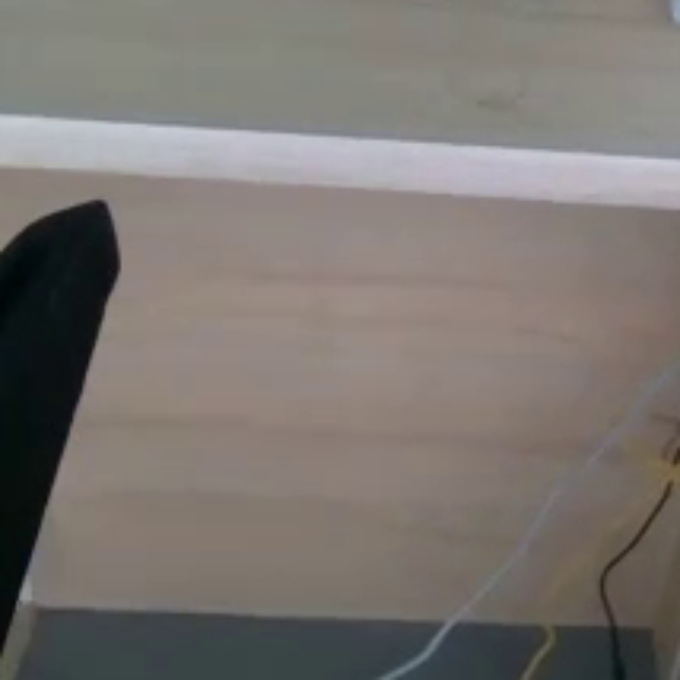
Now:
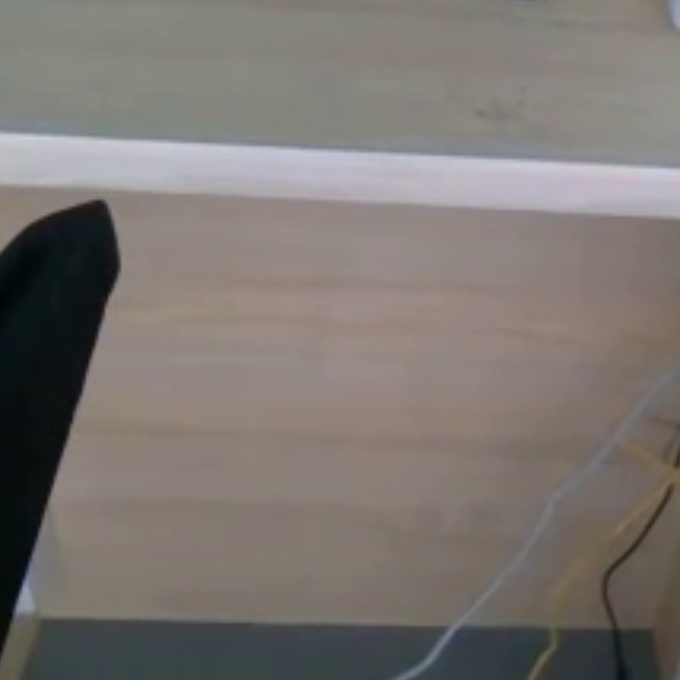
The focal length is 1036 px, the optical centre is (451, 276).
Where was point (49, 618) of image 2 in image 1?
[47, 607]
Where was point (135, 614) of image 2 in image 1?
[133, 605]
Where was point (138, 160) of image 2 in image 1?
[142, 144]
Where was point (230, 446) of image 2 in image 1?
[230, 438]
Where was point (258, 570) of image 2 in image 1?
[257, 563]
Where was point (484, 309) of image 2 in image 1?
[485, 305]
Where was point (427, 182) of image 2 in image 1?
[426, 170]
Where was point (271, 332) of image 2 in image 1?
[273, 325]
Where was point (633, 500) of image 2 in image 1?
[632, 498]
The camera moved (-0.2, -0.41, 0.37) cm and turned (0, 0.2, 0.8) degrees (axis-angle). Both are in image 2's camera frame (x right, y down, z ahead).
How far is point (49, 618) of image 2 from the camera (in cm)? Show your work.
In image 1: (47, 607)
Lens distortion: small
Corrected for the turn = (47, 607) rotated by (0, -0.2, -0.8) degrees = (47, 613)
Parallax in y = 613 - 618 = -5 px, too small to triangulate
Estimated depth ≈ 123.8 cm
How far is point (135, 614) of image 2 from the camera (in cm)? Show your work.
In image 1: (133, 605)
Lens distortion: small
Corrected for the turn = (133, 605) rotated by (0, -0.2, -0.8) degrees = (134, 610)
Parallax in y = 610 - 614 = -4 px, too small to triangulate
Estimated depth ≈ 125.0 cm
